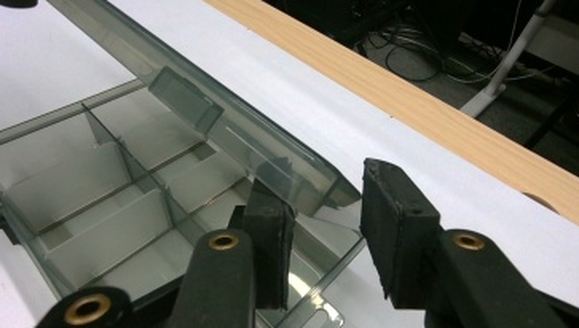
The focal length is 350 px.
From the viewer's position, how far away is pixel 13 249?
20.4cm

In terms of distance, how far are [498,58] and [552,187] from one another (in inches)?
67.40

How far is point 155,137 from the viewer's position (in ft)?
0.78

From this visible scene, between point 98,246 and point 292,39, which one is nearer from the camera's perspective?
point 98,246

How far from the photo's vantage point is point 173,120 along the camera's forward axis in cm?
23.9

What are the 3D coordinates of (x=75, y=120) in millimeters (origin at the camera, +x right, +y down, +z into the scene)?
(-145, -30, 237)

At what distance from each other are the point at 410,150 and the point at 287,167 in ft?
0.82

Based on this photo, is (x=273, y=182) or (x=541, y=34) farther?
(x=541, y=34)

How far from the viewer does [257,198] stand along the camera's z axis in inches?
3.06

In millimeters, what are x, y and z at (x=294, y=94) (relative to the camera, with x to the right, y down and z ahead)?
(5, -66, 333)

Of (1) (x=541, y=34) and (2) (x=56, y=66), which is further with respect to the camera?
(1) (x=541, y=34)

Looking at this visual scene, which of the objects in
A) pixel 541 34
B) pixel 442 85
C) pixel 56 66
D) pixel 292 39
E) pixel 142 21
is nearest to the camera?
pixel 56 66

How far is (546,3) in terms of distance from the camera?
1203 millimetres

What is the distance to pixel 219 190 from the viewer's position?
0.791 ft

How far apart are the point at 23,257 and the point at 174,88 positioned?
18.6 cm

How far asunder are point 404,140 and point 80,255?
25.3cm

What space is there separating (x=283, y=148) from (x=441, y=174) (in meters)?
0.24

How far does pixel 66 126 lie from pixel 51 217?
2.43 inches

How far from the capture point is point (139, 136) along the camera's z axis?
22.5 cm

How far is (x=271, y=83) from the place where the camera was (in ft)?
1.12

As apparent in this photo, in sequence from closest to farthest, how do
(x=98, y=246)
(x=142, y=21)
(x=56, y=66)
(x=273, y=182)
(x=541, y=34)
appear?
(x=273, y=182)
(x=98, y=246)
(x=56, y=66)
(x=142, y=21)
(x=541, y=34)

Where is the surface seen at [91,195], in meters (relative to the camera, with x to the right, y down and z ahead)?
(-0.127, 0.020, 0.225)

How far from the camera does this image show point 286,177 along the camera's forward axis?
0.234ft
